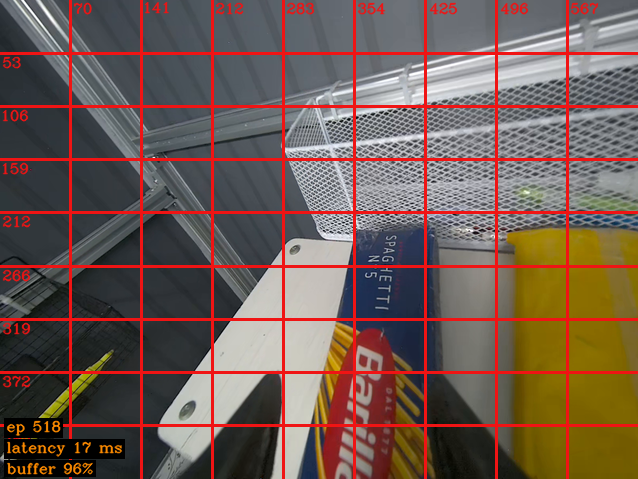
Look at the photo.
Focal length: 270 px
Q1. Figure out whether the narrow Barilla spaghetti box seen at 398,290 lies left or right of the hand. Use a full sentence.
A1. To grasp the narrow Barilla spaghetti box seen at 398,290, the jaws have to slide right.

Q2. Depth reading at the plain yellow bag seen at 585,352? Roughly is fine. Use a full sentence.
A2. The plain yellow bag seen at 585,352 is at a depth of 5 inches.

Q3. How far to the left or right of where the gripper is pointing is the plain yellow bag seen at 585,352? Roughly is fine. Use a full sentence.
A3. Measured left/right from the fingertips, the plain yellow bag seen at 585,352 sits 4 inches right.

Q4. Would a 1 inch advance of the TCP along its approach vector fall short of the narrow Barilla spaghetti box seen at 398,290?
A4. Yes.

